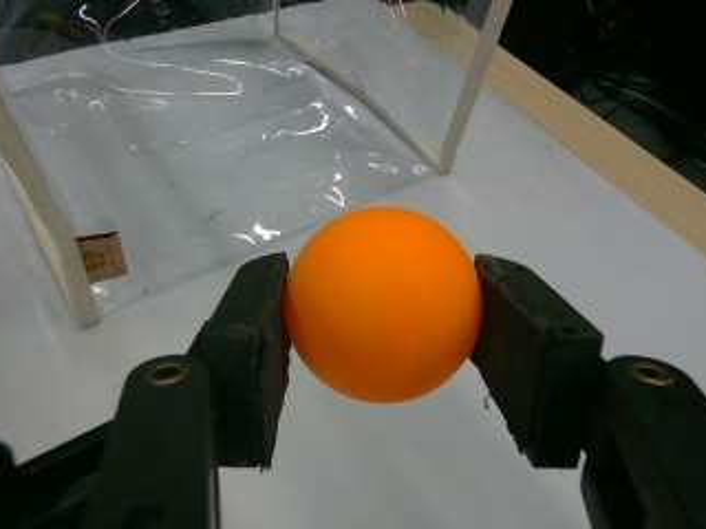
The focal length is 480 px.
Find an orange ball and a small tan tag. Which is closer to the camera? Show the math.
Orange ball: at (382, 303), depth ≈ 7.1 cm
Small tan tag: at (100, 247), depth ≈ 20.8 cm
Compare the depths: 7.1 < 20.8
Answer: orange ball
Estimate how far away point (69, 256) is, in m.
0.199
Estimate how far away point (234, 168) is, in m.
0.315
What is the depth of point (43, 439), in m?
0.206
